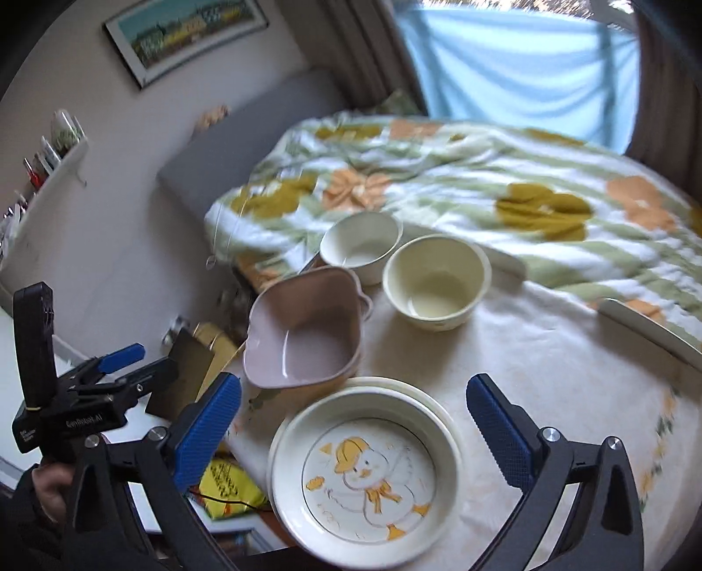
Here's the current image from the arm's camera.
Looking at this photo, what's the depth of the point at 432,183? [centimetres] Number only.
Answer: 76.1
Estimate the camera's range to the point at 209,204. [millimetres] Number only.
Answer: 961
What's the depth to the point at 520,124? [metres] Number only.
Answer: 0.955
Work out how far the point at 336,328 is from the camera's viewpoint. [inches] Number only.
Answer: 13.5
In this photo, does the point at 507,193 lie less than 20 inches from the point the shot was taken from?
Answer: no
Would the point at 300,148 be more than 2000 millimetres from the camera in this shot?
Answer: no
